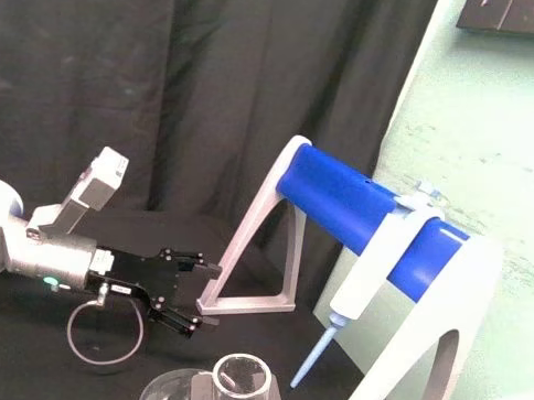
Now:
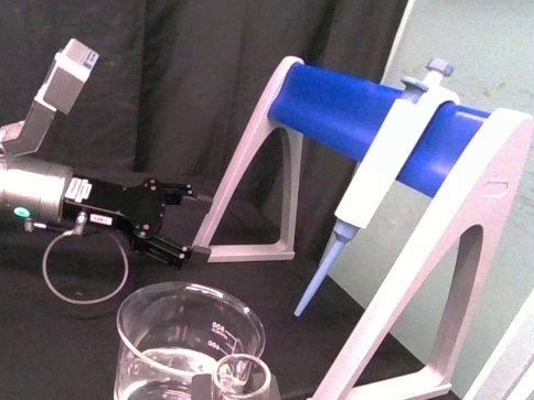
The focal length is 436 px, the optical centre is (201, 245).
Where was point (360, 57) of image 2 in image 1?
[367, 112]
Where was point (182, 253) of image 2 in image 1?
[193, 325]
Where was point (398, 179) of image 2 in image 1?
[388, 278]
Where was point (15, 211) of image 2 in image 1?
[45, 279]
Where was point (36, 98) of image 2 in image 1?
[73, 196]
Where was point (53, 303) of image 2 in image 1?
[73, 358]
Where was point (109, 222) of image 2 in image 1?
[128, 291]
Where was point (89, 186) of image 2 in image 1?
[112, 258]
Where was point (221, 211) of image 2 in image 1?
[229, 268]
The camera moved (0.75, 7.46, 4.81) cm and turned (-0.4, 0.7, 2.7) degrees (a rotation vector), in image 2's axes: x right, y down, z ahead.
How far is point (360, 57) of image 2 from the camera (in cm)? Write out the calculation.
Same point in image 1: (367, 112)
Lens distortion: small
With the camera's turn undone = (367, 112) rotated by (0.4, -0.7, -2.7) degrees = (355, 102)
Parallax in y = 102 − 57 = 45 px
Pixels from centre = 102 − 245 = -143 px
Depth = (focal length × move down − pixels from centre × move ahead) / parallax = (436 × 7.46 − (-143) × 4.81) / 45 = (3252.56 − (-687.83)) / 45 = 3940.39 / 45 = 87.6 cm
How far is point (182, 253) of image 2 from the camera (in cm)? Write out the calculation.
Same point in image 1: (193, 325)
Lens distortion: small
With the camera's turn undone = (193, 325) rotated by (0.4, -0.7, -2.7) degrees = (191, 322)
Parallax in y = 322 − 253 = 69 px
Pixels from centre = 322 − 245 = 77 px
Depth = (focal length × move down − pixels from centre × move ahead) / parallax = (436 × 7.46 − 77 × 4.81) / 69 = (3252.56 − 370.37) / 69 = 2882.19 / 69 = 41.8 cm
